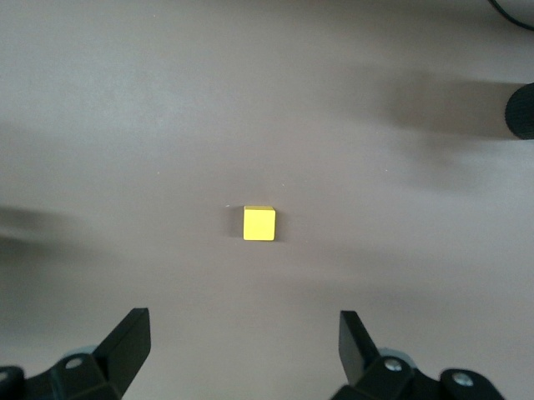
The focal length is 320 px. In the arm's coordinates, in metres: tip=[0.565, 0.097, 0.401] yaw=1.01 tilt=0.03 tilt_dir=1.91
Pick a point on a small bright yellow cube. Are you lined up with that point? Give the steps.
Small bright yellow cube: at (259, 218)
Where the gripper would land: (256, 218)
Gap right in the image: about 0.006 m
Gap up in the image: about -0.001 m
Image right, in the arm's axes = (cos(yaw), sin(yaw)) = (cos(1.01), sin(1.01)) = (0.532, 0.847)
Image up, in the arm's axes = (-sin(yaw), cos(yaw)) = (-0.847, 0.532)
Move = gap right * image right + gap up * image up = 0.006 * (0.532, 0.847) + (-0.001) * (-0.847, 0.532) = (0.004, 0.005) m
Target = tip + move = (0.565, 0.097) + (0.004, 0.005) = (0.569, 0.102) m
Distance to move = sqrt(0.004^2 + 0.005^2) = 0.006 m
Lined up (within 0.02 m)? 0.006 < 0.02, so yes
